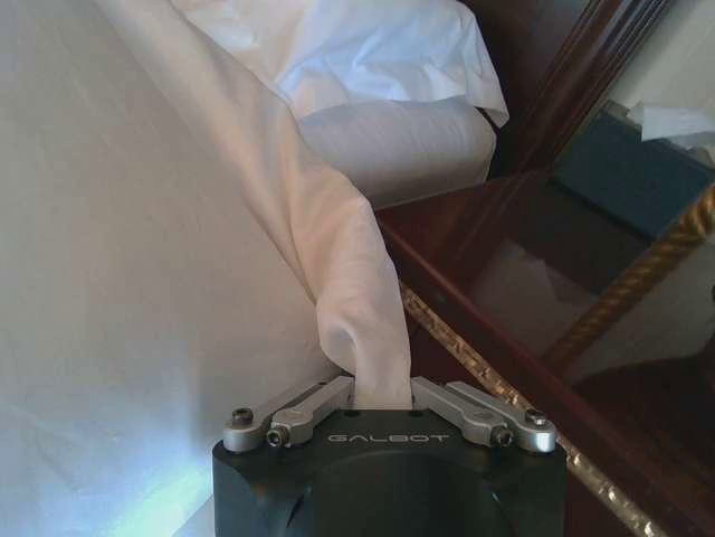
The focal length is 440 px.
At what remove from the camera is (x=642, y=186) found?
0.630 m

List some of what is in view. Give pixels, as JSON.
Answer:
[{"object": "white duvet", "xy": [352, 292]}]
